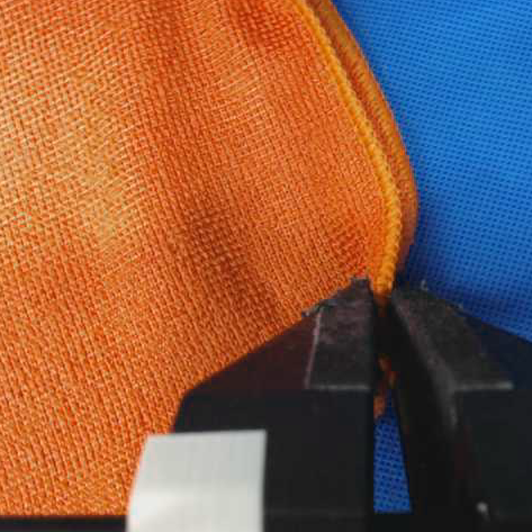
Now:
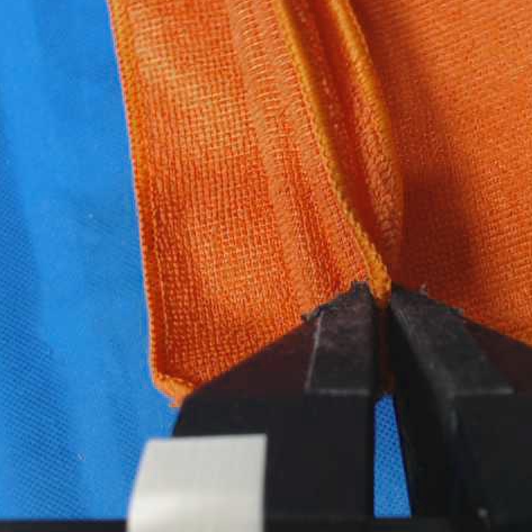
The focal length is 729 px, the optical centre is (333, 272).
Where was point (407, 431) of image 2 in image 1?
on the gripper
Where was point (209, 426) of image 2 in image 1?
on the gripper
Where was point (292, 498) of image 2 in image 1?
on the gripper
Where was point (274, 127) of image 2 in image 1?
out of view
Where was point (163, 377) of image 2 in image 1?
out of view
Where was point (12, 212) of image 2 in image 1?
out of view
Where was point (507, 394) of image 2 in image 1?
on the gripper
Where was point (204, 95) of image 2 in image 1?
out of view
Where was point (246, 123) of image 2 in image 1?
out of view
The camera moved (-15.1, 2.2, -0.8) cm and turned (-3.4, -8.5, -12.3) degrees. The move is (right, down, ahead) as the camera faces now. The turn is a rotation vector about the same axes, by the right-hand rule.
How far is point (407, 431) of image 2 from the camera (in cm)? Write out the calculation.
Same point in image 1: it moves with the camera, so can't triangulate
Estimated depth ≈ 12.8 cm
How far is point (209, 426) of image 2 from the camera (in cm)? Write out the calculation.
Same point in image 1: it moves with the camera, so can't triangulate
Estimated depth ≈ 7.8 cm
